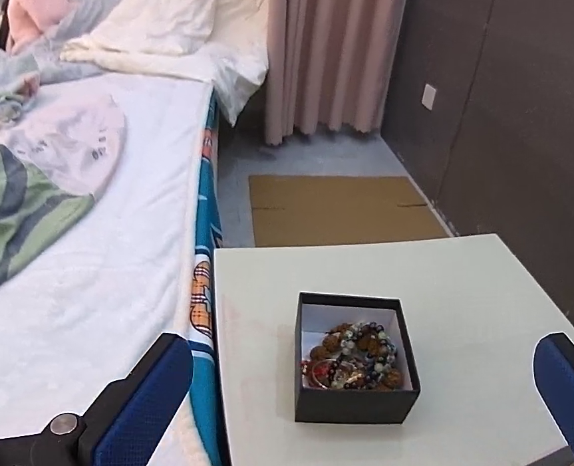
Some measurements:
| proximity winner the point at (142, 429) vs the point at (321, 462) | the point at (142, 429) |
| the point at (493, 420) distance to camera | 13.6 inches |
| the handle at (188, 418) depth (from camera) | not in view |
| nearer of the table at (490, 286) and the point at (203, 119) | the table at (490, 286) |
